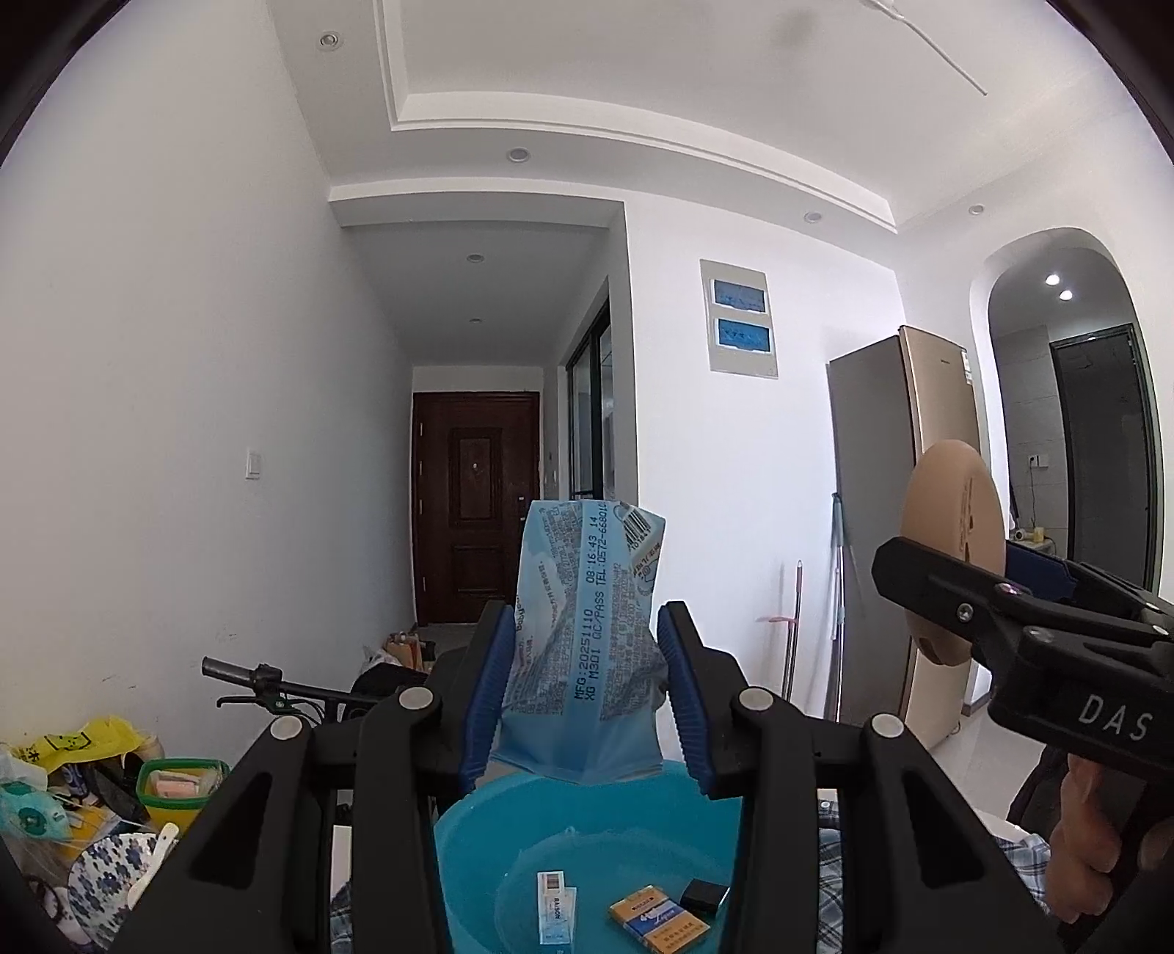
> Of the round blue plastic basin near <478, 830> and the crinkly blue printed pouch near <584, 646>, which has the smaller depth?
the crinkly blue printed pouch
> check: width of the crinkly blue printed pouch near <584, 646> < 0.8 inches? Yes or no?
no
